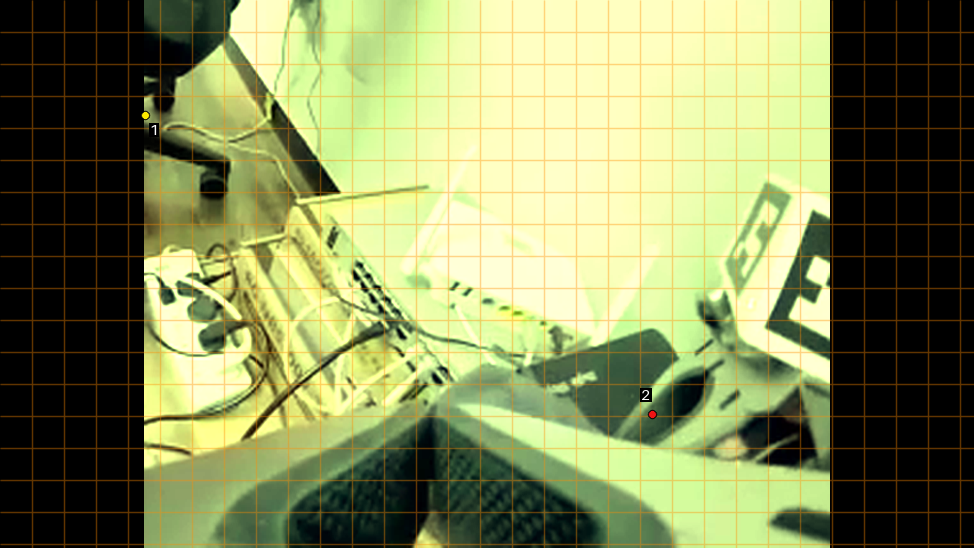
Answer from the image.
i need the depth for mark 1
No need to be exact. 0.71 m
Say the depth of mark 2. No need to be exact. 0.23 m
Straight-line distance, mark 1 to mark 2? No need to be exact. 1.20 m
